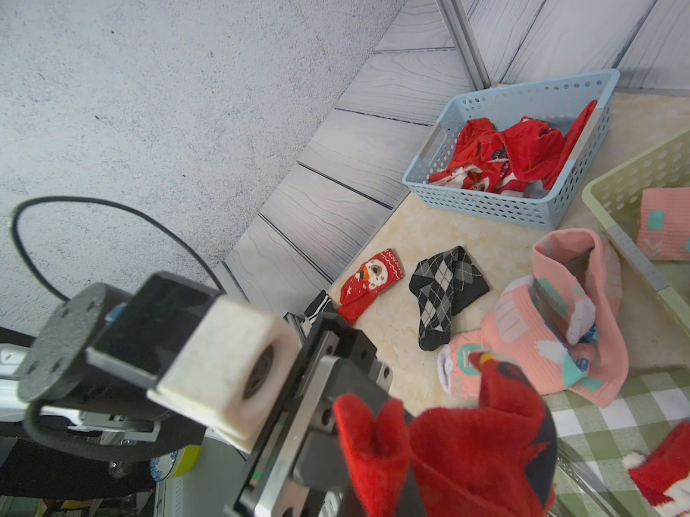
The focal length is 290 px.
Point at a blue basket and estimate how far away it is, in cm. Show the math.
Pixel: (553, 101)
Endpoints: (437, 120), (596, 152)
Apparent span = sqrt((596 - 437)^2 + (152 - 120)^2) = 162 px
Actual span: about 28.6 cm
Depth = focal length * actual span / apparent span = 290 * 28.6 / 162 = 51.2 cm
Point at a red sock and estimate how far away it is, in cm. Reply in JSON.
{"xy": [380, 272], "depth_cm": 58.8}
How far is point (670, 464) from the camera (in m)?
0.26
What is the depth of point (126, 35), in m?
0.41
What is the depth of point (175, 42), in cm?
43.4
